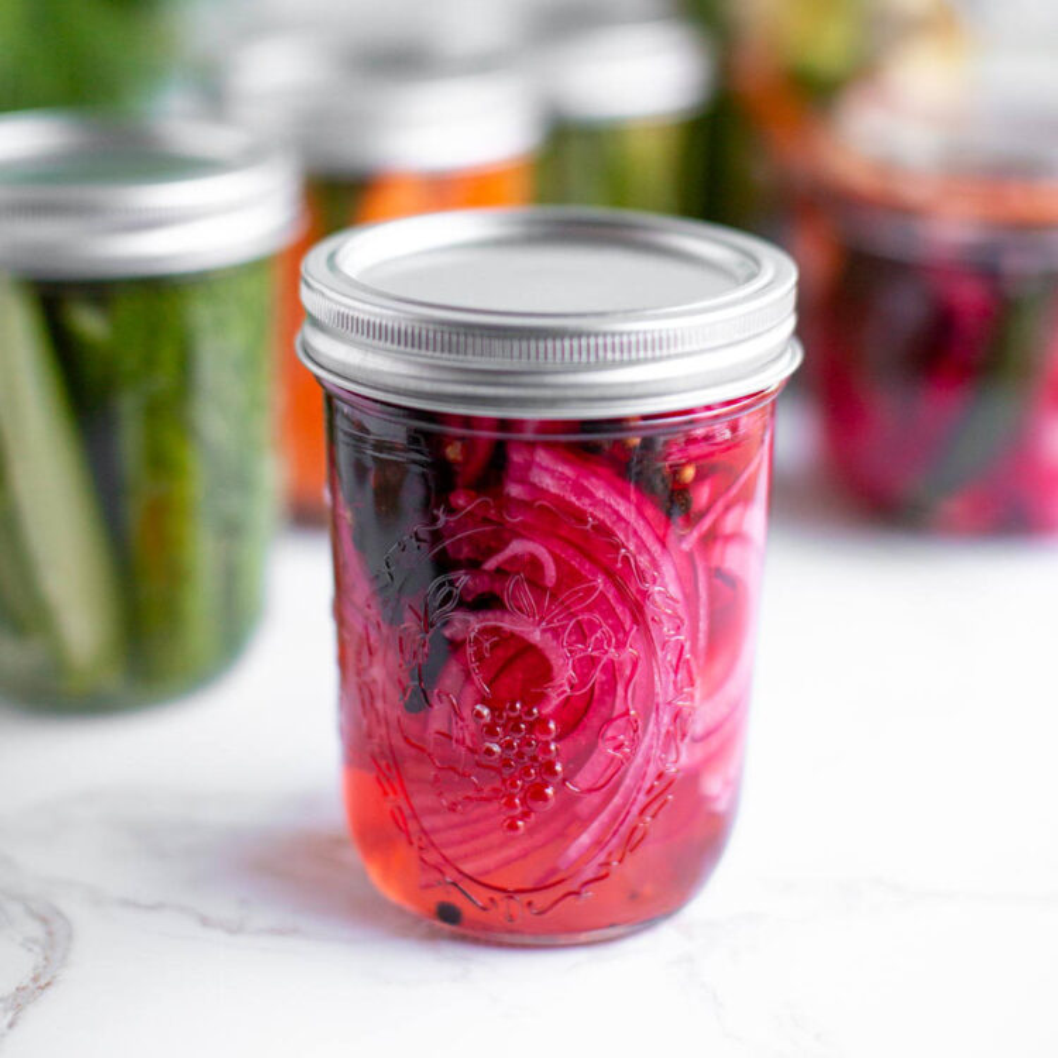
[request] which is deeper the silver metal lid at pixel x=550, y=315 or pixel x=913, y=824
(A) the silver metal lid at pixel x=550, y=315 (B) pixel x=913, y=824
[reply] B
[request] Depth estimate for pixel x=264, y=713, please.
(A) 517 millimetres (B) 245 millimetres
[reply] A
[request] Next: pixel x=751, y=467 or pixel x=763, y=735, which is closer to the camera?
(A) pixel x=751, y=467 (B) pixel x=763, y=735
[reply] A
